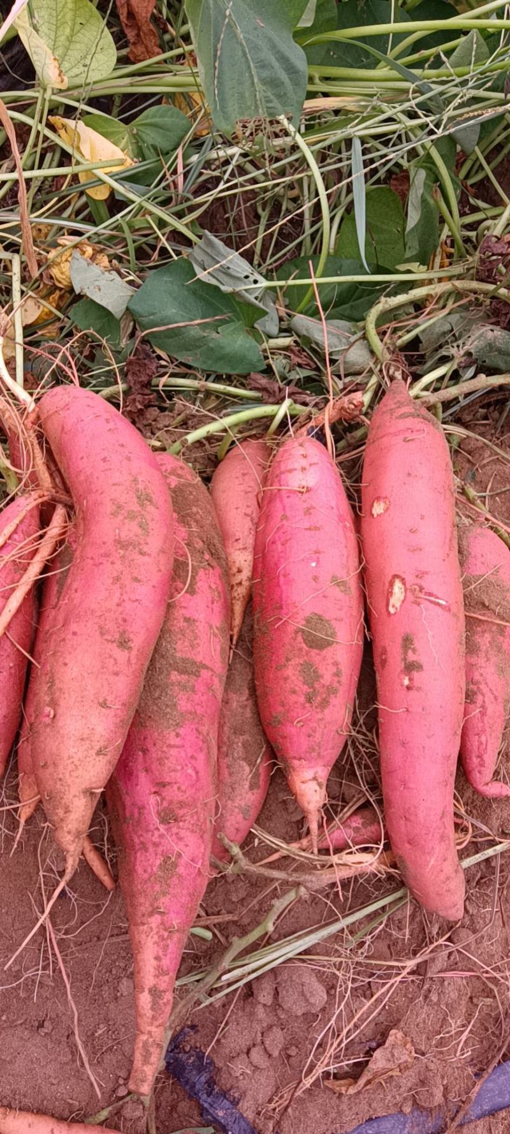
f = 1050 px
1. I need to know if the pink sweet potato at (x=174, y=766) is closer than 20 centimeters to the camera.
no
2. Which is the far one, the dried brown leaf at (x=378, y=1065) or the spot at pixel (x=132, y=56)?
That would be the spot at pixel (x=132, y=56).
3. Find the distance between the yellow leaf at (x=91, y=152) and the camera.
Maybe 53.5 centimeters.
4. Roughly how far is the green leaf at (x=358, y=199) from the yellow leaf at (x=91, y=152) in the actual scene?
Around 13.9 centimeters.
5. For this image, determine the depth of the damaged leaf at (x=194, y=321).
Looks like 51.6 centimeters.
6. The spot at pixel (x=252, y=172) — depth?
Approximately 54.3 centimeters.
